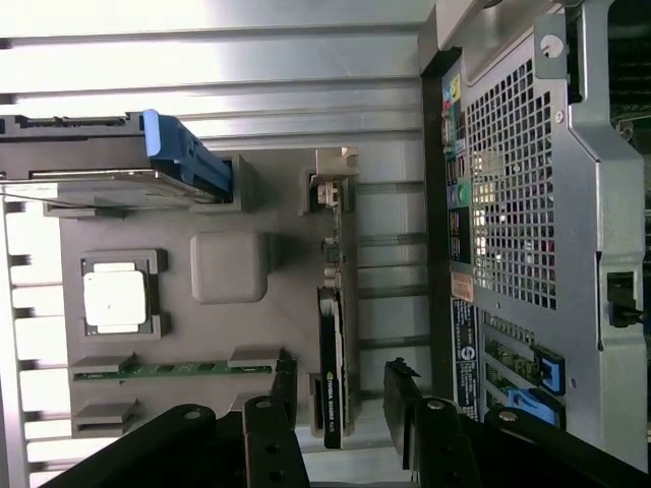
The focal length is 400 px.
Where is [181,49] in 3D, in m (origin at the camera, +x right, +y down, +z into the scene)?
(-0.107, -0.149, 0.296)

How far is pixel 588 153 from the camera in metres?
0.143

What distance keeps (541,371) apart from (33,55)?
390 millimetres

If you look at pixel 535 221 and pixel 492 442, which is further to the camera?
pixel 535 221

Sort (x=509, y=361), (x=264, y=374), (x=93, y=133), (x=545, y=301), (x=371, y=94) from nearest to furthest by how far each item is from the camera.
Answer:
(x=93, y=133) → (x=545, y=301) → (x=509, y=361) → (x=264, y=374) → (x=371, y=94)

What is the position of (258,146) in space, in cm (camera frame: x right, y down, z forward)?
(-5.0, -7.7, 30.2)

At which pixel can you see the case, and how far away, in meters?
(529, 203), 0.187 meters

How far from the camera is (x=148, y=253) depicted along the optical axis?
0.933ft

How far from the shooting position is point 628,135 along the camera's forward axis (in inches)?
11.37

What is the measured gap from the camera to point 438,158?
0.940 ft

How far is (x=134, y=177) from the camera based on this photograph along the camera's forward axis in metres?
0.154

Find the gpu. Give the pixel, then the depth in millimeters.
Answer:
(331,402), 230 millimeters

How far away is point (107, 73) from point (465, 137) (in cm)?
26.2

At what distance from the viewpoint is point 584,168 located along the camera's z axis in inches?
5.68

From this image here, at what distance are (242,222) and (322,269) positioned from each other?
70mm

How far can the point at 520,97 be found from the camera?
18.5cm

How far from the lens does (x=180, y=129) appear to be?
0.150 metres

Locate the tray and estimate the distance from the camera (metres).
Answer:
(203, 336), 0.299 metres

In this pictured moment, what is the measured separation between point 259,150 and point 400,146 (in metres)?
0.106

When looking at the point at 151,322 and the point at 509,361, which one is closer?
the point at 509,361
